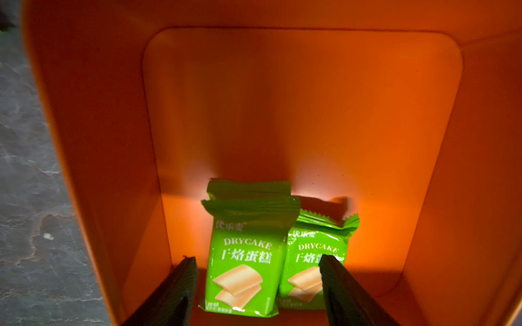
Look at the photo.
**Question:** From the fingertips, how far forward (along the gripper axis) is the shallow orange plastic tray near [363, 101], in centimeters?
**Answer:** 5.2

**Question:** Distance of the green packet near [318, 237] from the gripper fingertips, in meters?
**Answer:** 0.047

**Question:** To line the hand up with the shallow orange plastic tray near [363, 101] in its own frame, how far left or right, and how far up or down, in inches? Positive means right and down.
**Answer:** (2.5, -2.7)

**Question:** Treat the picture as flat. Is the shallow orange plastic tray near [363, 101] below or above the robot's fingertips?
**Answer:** above

